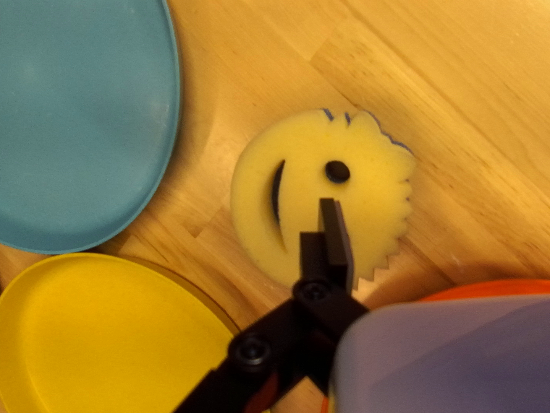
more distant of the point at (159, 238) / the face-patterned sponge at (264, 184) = point at (159, 238)
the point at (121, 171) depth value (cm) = 28.9
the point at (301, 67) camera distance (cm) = 24.0
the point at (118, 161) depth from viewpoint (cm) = 28.8
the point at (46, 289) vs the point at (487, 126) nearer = point at (487, 126)
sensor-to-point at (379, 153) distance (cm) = 20.3
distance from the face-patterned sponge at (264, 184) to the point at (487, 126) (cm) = 12.6
